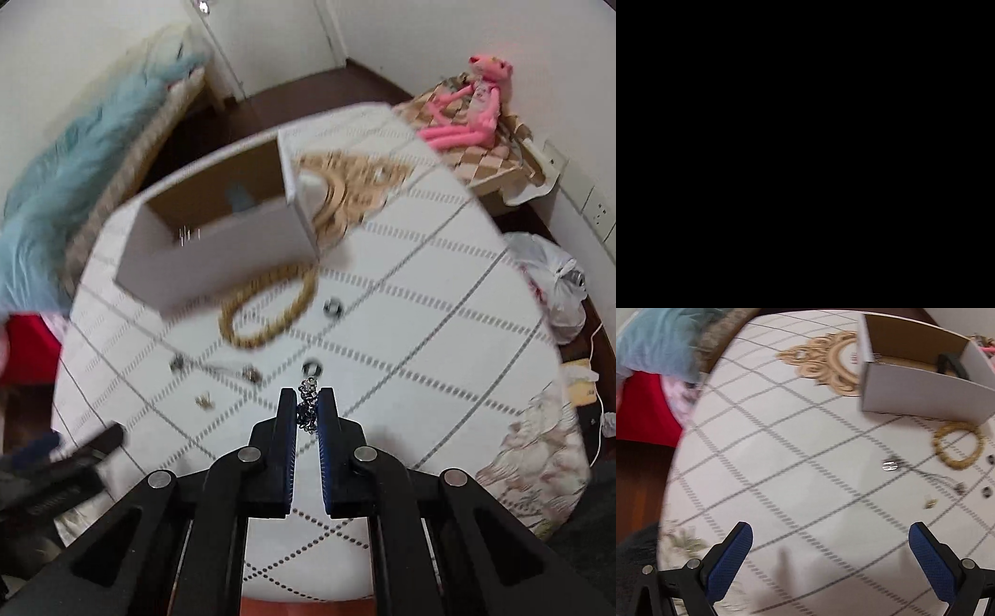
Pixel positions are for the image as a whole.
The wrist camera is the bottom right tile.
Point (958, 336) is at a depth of 16 cm.
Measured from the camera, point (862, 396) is 18 cm away.
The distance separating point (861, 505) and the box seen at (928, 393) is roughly 13 cm.
